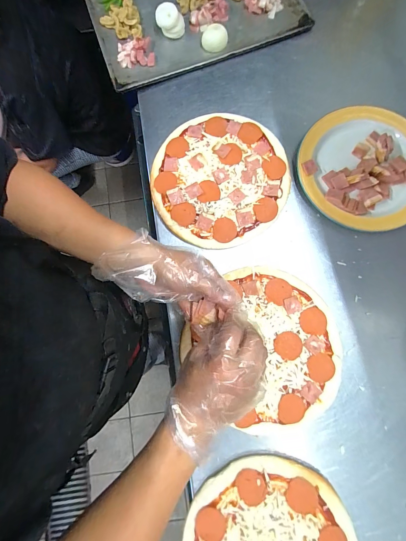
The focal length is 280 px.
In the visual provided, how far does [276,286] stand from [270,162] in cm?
23.3

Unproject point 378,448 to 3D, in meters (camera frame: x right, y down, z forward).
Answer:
(0.280, 0.277, 0.501)

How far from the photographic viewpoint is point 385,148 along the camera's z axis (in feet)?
1.675

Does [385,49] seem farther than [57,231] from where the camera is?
Yes

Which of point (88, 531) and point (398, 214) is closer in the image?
point (88, 531)

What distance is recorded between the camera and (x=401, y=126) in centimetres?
50.6

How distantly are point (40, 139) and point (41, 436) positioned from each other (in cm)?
102.1

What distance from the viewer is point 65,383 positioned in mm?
276

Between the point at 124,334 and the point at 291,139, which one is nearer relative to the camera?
the point at 124,334

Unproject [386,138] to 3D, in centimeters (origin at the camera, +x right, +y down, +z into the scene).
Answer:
(34.7, -25.6, 51.3)

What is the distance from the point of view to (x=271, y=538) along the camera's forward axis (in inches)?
18.55

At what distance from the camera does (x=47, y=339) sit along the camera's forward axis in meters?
0.258

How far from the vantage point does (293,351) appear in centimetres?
48.8

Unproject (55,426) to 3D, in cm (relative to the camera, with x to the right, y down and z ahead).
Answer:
(-13.7, 13.9, 26.8)

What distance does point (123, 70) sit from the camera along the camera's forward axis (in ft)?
1.783

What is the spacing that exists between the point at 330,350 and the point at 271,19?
70.7cm

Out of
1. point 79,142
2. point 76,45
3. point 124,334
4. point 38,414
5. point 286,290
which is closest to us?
point 38,414

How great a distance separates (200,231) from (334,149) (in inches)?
12.33

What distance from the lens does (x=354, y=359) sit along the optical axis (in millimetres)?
512

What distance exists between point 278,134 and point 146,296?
0.434 meters

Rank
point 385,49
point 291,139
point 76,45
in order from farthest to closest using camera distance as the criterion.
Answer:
point 76,45, point 385,49, point 291,139

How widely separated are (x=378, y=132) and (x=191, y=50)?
0.423 m

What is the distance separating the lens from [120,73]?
543 mm
